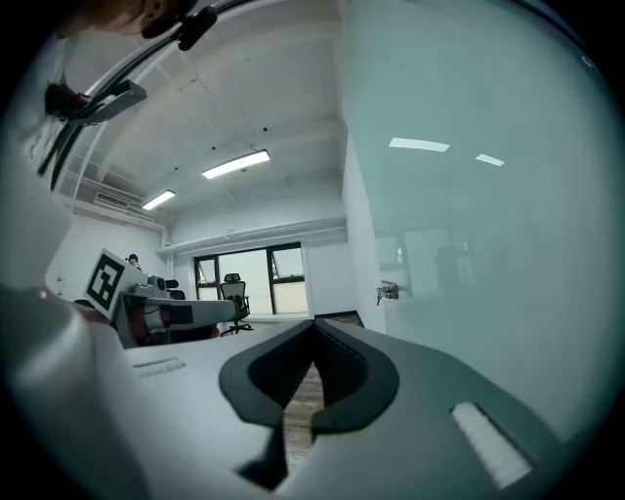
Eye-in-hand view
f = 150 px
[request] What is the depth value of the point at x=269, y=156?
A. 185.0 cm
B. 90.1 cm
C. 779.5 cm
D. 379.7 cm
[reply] A
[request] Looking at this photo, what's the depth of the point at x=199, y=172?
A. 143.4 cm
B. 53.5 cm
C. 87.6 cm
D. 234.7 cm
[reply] D
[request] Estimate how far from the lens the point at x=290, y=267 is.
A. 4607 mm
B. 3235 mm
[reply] B
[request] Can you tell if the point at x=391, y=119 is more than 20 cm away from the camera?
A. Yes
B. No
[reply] A
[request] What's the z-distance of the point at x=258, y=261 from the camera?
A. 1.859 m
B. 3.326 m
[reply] B
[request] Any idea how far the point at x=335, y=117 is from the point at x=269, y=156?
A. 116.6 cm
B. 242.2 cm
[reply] A
